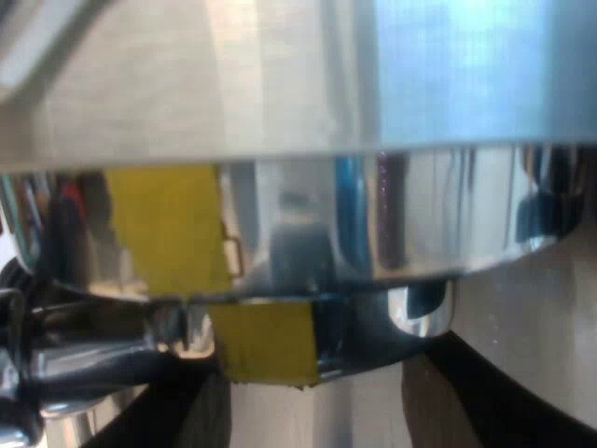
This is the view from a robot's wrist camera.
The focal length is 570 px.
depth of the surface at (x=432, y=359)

9.8cm

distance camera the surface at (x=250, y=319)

8.6cm

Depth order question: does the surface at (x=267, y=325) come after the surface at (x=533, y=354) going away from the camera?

no

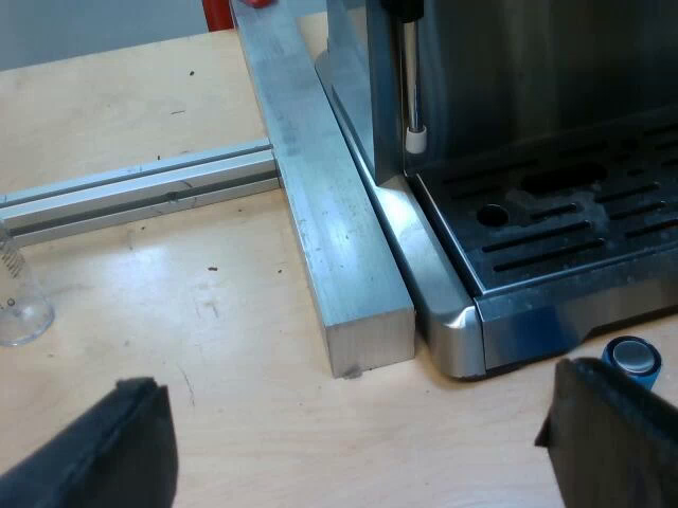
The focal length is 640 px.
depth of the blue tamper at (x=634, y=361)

29.8cm

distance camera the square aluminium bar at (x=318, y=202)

41.8cm

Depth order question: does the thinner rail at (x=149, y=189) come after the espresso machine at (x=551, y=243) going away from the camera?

yes

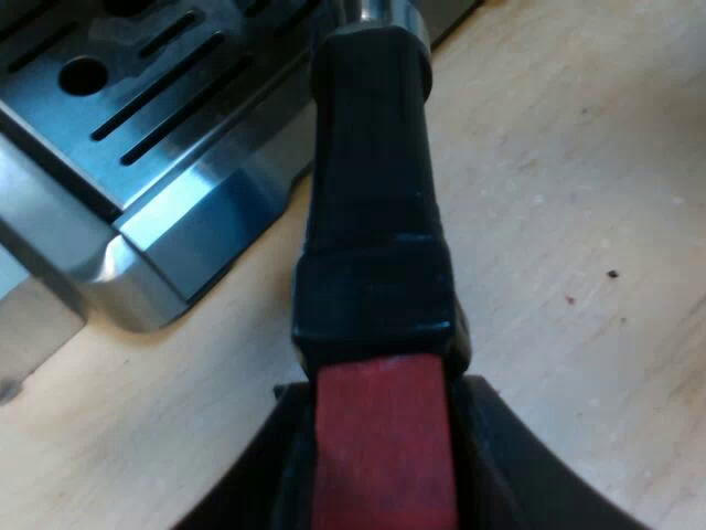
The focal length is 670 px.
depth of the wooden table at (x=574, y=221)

29.7cm

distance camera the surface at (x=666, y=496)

25.0cm

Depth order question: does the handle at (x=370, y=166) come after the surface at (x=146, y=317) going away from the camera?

no

